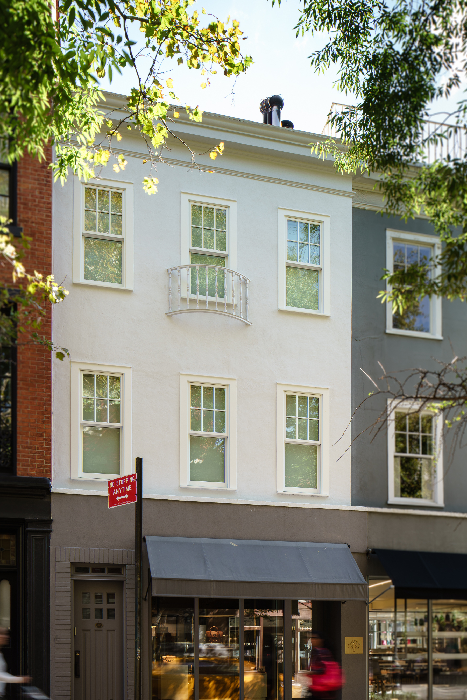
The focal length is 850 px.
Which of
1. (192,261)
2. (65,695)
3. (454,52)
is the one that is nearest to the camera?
(454,52)

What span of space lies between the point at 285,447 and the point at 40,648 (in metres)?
5.74

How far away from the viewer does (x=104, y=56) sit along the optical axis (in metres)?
9.38

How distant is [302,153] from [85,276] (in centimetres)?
509

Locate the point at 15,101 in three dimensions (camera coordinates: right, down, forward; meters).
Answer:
(-2.29, -2.61, 9.05)

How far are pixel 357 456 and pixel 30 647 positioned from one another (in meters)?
7.06

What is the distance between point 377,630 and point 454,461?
12.6 ft

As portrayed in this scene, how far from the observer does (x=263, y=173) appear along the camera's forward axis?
55.2 ft

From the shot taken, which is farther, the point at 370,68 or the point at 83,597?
the point at 83,597

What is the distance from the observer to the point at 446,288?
11.1 meters

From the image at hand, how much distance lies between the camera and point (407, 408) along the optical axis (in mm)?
17230

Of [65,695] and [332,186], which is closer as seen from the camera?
[65,695]

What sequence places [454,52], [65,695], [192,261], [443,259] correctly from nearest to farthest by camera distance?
[454,52], [443,259], [65,695], [192,261]

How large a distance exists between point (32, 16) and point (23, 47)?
0.29m

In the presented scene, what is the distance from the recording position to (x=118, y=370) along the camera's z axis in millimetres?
14971

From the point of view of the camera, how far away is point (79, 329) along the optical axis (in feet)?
48.4

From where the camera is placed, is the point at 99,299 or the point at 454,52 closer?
the point at 454,52

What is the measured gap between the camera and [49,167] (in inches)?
570

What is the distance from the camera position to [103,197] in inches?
607

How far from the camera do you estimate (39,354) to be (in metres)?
13.9

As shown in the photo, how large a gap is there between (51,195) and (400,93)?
22.6 feet

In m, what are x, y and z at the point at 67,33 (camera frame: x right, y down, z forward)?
(-1.80, -3.43, 9.33)

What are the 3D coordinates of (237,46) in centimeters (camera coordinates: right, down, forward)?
(5, -363, 1029)
